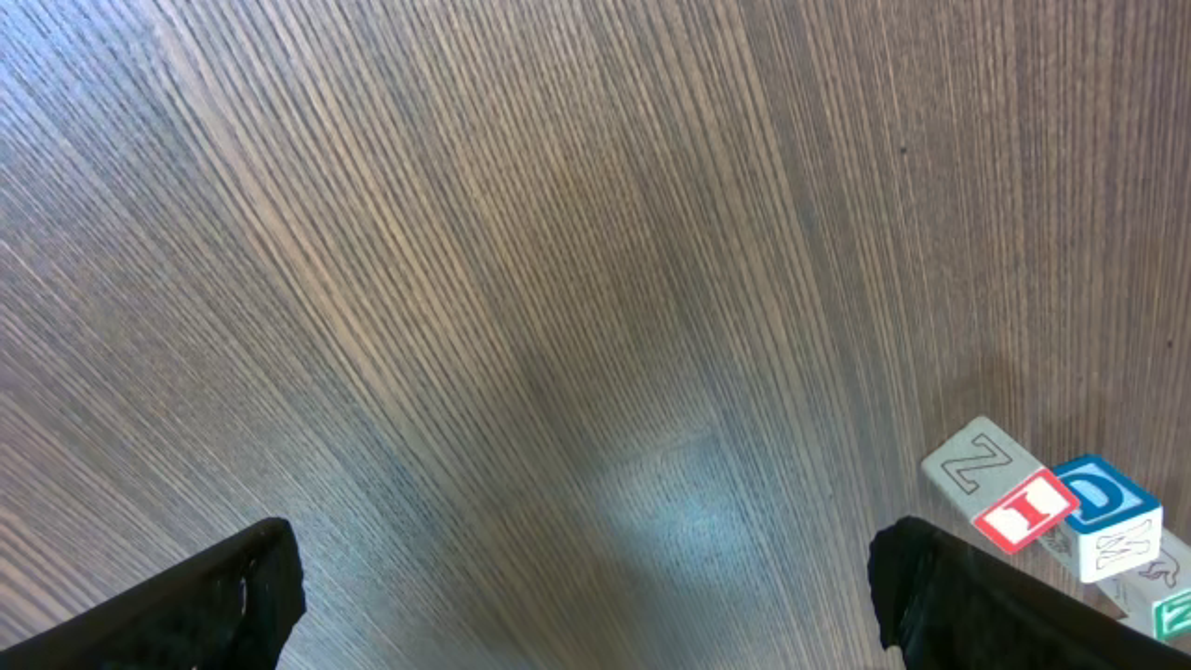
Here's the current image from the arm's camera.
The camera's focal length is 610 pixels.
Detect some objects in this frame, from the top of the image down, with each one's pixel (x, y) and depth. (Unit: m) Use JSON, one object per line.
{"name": "wooden alphabet block", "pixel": [996, 484], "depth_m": 0.202}
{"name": "wooden alphabet block", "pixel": [1115, 527], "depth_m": 0.212}

